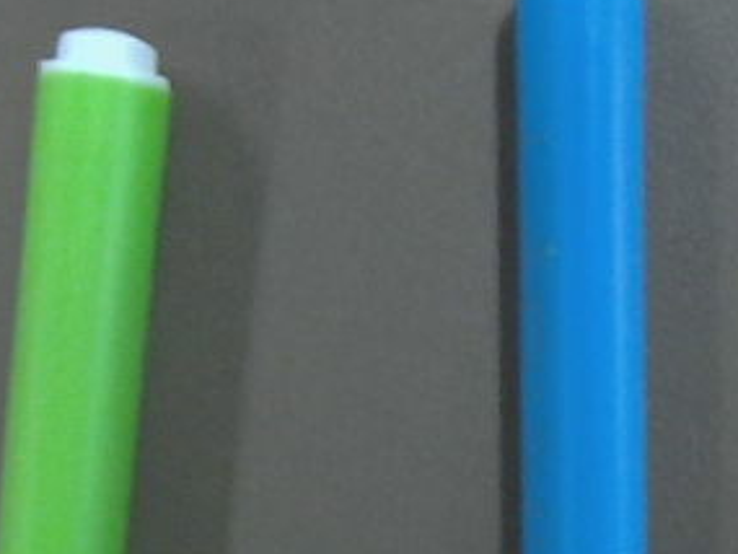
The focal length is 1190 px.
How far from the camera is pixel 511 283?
156mm

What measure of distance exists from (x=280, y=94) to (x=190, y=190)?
0.017m

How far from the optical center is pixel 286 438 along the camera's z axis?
0.523 feet

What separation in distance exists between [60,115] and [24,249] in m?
0.017

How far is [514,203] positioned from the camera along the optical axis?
0.156 meters

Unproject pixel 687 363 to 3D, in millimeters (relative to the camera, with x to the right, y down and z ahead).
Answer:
(42, 11, 153)

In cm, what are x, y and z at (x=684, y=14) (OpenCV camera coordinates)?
(4.1, -3.5, 15.3)

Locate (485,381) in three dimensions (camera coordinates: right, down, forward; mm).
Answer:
(15, 14, 156)

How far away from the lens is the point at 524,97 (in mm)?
150

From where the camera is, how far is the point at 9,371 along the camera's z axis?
0.538ft

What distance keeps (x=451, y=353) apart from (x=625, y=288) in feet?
0.083

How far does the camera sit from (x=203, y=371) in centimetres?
16.1

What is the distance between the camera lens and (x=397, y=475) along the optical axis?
15.8cm

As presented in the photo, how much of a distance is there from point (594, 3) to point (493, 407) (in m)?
0.053

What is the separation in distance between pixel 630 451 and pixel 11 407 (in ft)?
0.247

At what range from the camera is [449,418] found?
0.515 feet

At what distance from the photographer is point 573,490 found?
0.144 metres
